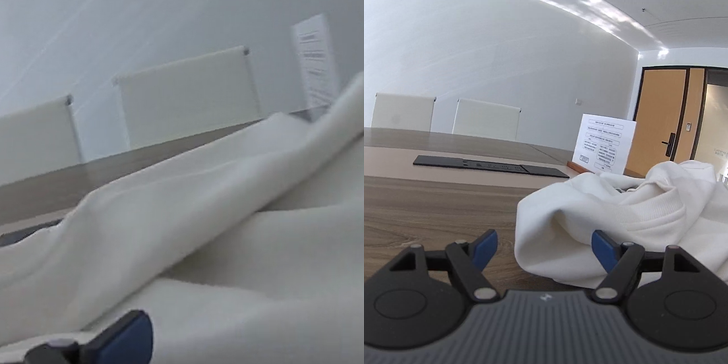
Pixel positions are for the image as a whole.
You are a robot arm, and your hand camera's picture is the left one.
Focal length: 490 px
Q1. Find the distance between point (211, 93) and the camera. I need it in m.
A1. 1.372 m

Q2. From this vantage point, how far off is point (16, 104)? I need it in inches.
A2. 105.3 in

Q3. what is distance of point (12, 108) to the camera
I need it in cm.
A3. 268.1 cm

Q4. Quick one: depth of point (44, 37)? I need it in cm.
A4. 258.3 cm

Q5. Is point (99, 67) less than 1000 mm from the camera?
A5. no

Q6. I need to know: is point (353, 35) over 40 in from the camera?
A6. yes

